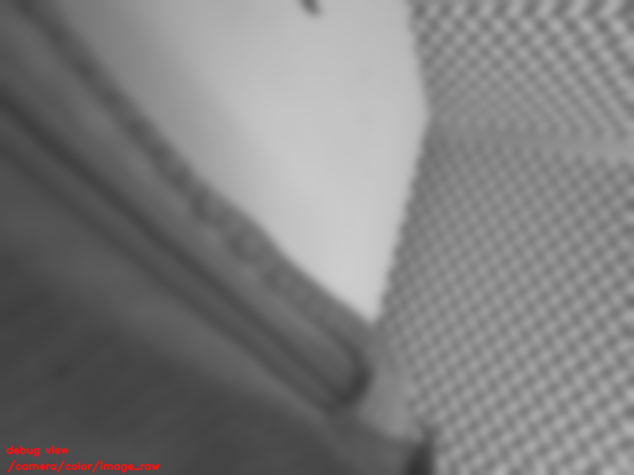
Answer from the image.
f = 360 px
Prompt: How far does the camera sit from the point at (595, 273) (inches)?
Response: 25.9 inches.

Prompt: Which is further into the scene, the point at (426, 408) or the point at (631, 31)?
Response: The point at (426, 408).

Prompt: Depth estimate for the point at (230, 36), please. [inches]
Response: 10.7 inches.

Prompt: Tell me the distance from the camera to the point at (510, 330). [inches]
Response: 27.7 inches.

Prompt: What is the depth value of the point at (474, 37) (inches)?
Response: 22.4 inches.

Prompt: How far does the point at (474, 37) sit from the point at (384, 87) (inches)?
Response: 6.6 inches.

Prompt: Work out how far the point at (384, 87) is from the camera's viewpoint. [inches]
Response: 22.8 inches.

